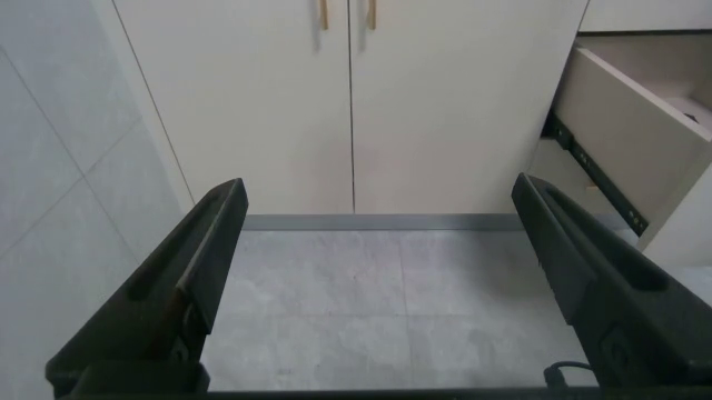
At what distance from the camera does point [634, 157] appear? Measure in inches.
21.5 in
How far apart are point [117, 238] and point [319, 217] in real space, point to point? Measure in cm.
50.3 cm
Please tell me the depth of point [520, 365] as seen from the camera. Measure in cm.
75.6 cm
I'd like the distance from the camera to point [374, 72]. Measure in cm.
70.3 cm
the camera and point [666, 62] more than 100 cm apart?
no
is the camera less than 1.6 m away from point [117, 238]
yes
